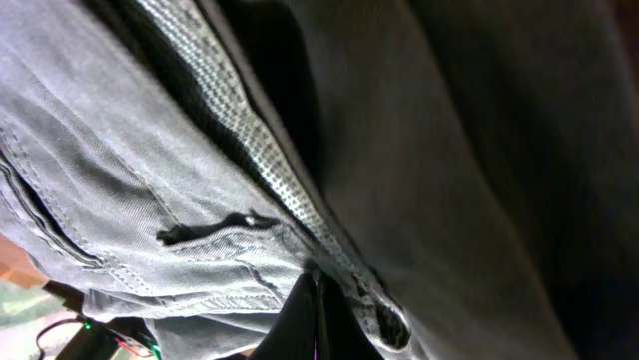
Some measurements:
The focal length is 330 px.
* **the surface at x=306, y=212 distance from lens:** 0.078 m
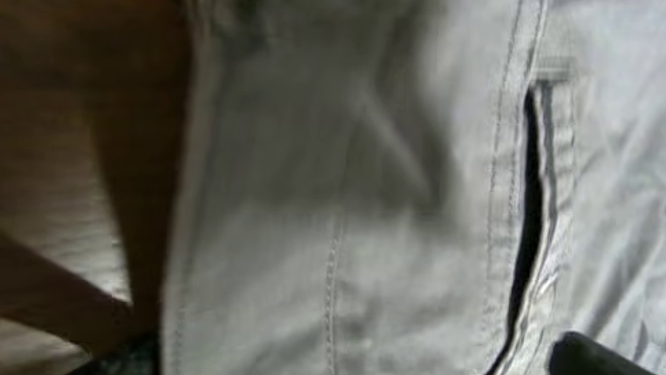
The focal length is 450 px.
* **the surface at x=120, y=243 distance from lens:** 0.090 m
